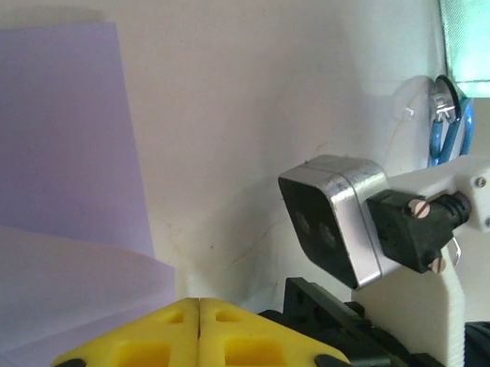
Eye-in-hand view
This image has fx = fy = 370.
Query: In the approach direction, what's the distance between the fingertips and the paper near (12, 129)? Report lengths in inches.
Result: 0.7 inches
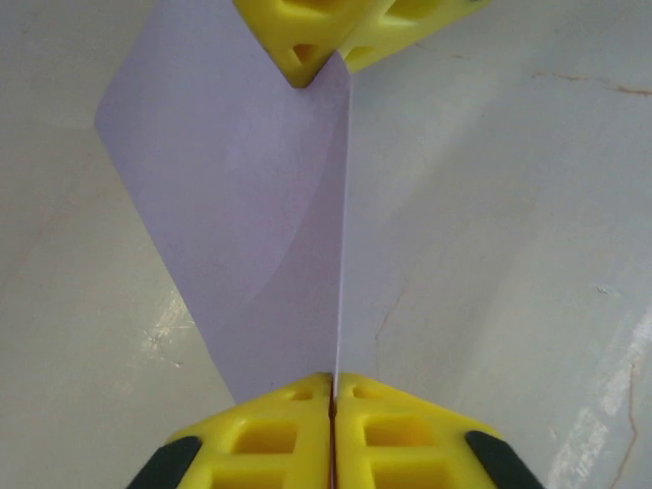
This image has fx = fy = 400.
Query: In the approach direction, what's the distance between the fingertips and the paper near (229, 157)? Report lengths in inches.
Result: 2.6 inches
